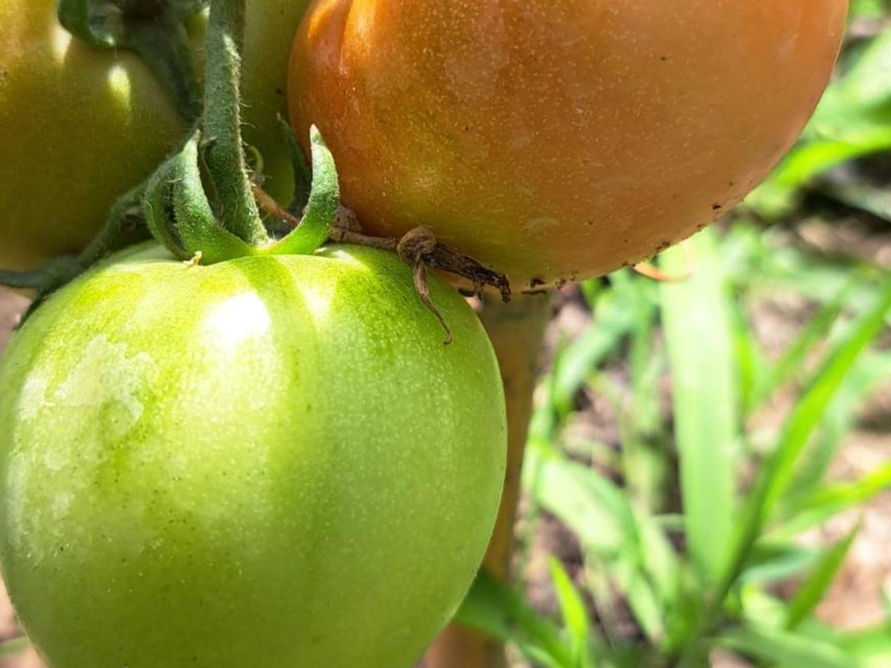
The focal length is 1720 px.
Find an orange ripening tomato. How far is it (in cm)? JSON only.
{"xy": [586, 1], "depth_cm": 20.2}
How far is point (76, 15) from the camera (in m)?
0.24
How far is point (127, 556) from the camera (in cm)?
20.7
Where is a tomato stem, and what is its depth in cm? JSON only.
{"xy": [232, 11], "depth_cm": 22.2}
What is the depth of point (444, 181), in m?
0.22
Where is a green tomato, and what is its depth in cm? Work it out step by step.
Position in the image: (242, 484)
Edge pixels: (5, 581), (496, 373)
Span in pixels = sqrt((496 - 5)^2 + (581 - 373)^2) = 533 px
True span ≈ 6.6 cm
Distance = focal length * true span / span in pixels = 1720 * 6.6 / 533 = 21.3 cm
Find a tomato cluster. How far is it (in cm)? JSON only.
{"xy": [435, 102], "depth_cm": 21.3}
